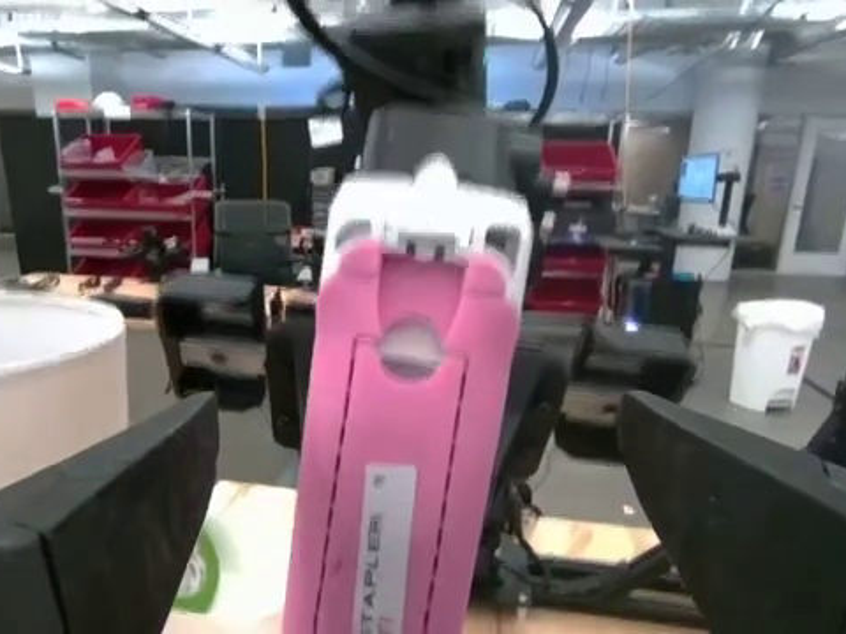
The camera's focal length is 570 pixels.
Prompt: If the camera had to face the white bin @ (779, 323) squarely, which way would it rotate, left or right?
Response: right

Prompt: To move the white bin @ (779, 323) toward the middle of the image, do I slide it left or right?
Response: left

